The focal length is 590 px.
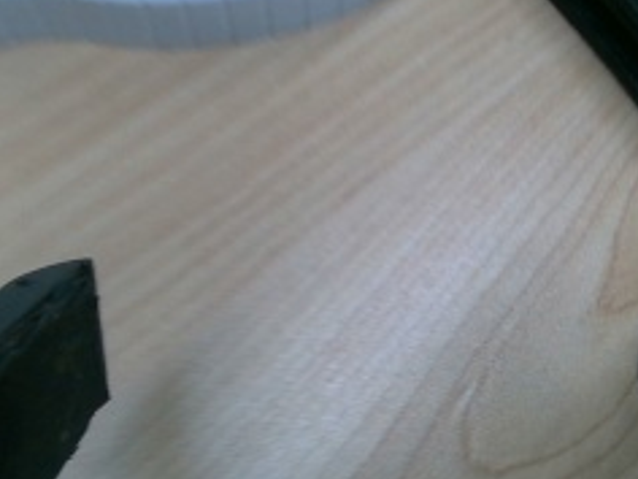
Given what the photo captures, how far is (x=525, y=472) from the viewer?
0.104 meters

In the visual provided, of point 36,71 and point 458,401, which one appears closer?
point 458,401

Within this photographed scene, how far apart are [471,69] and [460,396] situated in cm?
8.4

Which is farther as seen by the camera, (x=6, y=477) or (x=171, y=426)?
(x=171, y=426)

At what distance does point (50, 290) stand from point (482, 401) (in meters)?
0.078

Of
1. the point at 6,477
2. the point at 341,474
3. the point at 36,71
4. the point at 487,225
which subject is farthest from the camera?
the point at 36,71

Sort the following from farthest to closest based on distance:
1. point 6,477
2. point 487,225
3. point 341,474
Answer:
point 487,225
point 341,474
point 6,477

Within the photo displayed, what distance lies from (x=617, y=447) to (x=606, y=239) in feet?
0.143

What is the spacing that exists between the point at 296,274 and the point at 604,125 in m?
0.083

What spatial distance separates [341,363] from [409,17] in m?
0.098

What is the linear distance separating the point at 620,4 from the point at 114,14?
12.4 centimetres

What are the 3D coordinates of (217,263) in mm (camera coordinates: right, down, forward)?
(-22, 5, 126)

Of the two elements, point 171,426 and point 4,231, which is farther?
point 4,231

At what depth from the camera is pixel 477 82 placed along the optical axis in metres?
0.148

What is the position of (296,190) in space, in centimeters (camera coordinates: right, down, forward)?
(-0.5, -1.1, 13.5)

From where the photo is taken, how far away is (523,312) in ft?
0.390

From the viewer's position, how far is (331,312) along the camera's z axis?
0.120 m

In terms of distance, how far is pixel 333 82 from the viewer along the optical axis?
0.150 meters

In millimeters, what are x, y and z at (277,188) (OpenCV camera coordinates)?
(-10, -12, 135)

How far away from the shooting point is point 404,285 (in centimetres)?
12.2

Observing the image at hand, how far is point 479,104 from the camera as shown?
0.477 ft

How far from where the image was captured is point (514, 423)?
108 millimetres

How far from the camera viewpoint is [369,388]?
0.112m
